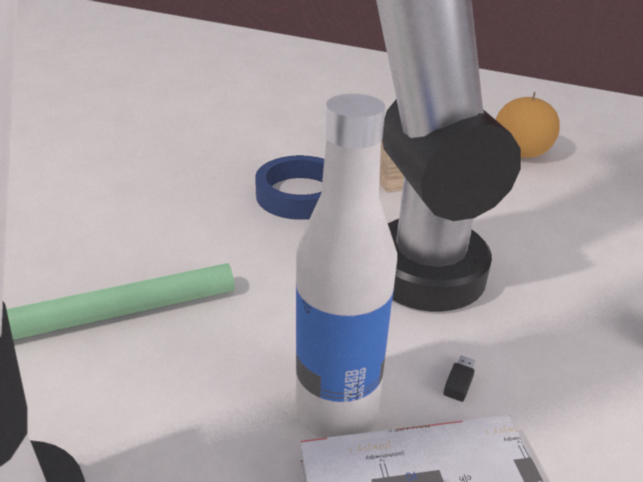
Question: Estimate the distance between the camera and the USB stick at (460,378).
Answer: 45.7 cm

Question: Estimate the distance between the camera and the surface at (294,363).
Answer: 47.9 cm

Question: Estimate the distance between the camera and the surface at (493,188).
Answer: 47.5 cm

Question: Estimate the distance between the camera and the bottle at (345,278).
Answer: 34.1 cm

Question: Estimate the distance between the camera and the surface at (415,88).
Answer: 43.5 cm

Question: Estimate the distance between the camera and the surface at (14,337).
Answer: 48.2 cm

